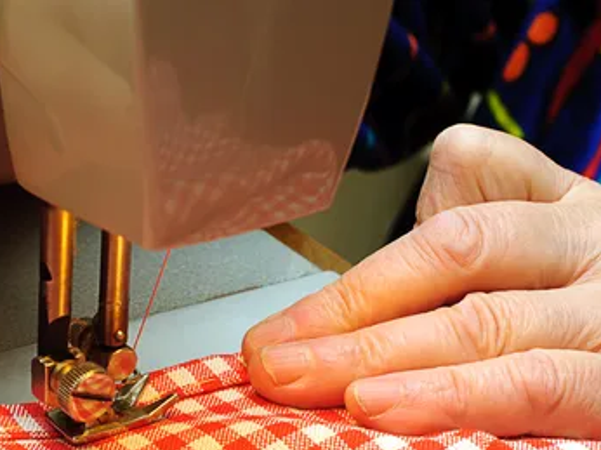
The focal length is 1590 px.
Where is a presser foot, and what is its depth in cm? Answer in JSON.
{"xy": [112, 421], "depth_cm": 35.6}
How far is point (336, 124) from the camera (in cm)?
32.3
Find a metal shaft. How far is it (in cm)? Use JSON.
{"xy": [56, 280], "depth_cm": 35.7}
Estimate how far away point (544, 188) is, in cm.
40.8
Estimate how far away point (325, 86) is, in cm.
31.5
